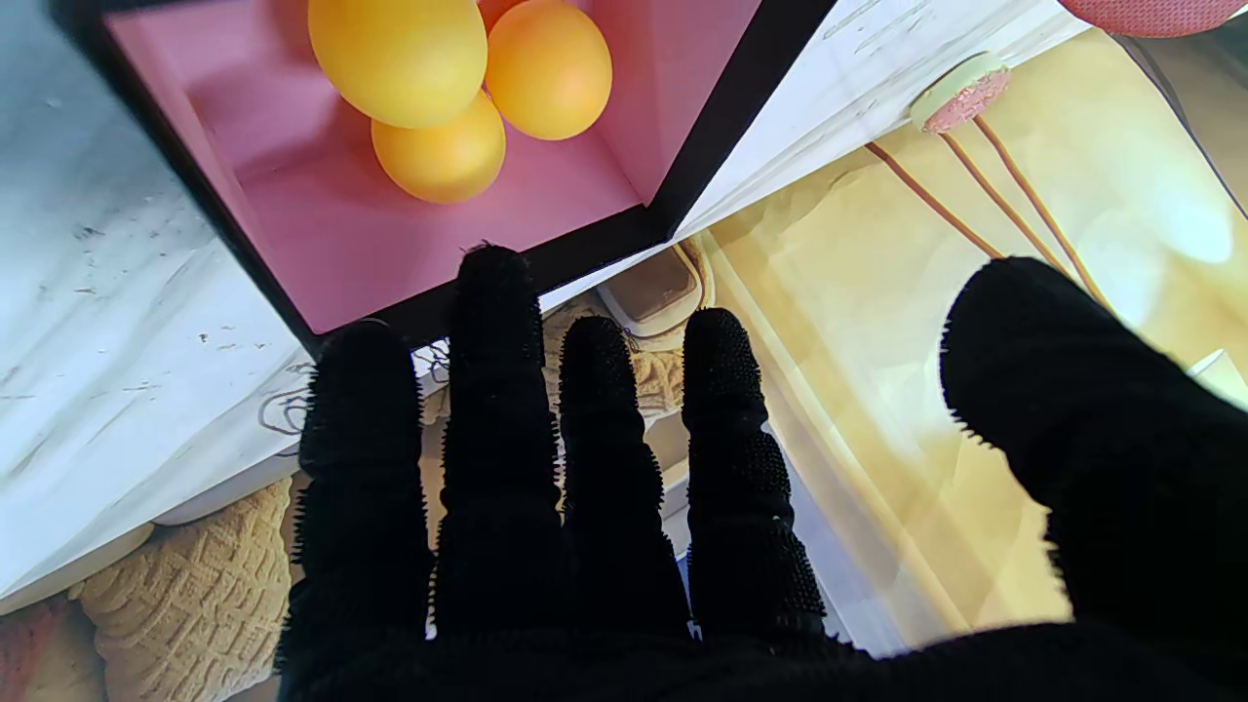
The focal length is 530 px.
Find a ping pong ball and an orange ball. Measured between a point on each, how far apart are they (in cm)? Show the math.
Ping pong ball: pixel (401, 47), depth: about 11.5 cm
Orange ball: pixel (440, 159), depth: about 15.4 cm
Offset across the image: about 1.2 cm
Depth offset = 15.4 - 11.5 = 3.9 cm
Straight-line distance = sqrt(offset across the image^2 + depth offset^2) = sqrt(1.2^2 + 3.9^2) = 4.1 cm
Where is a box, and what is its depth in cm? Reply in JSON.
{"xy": [348, 250], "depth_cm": 16.6}
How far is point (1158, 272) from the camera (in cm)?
60.2
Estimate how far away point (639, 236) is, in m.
0.201
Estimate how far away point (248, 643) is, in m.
0.501
